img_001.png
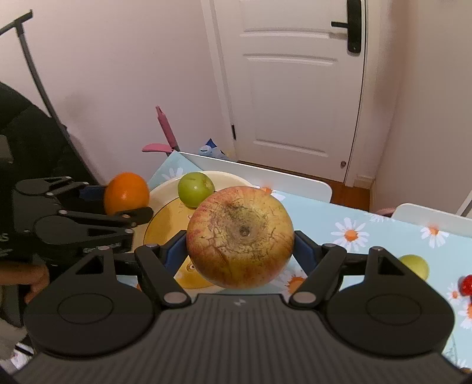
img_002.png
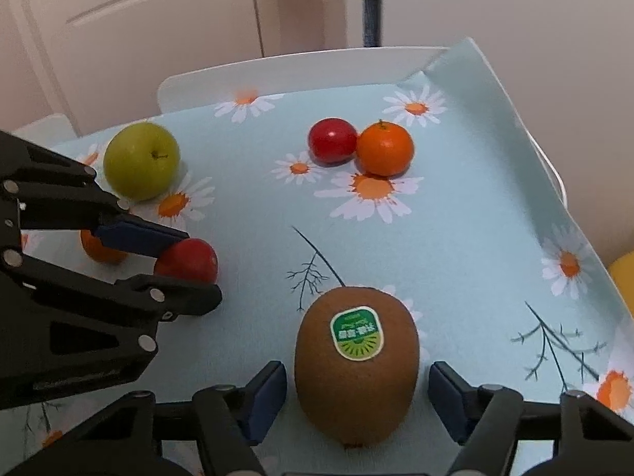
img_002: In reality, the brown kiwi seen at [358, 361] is 0.041 m wide.
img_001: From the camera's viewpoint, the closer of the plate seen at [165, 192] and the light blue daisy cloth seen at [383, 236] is the light blue daisy cloth.
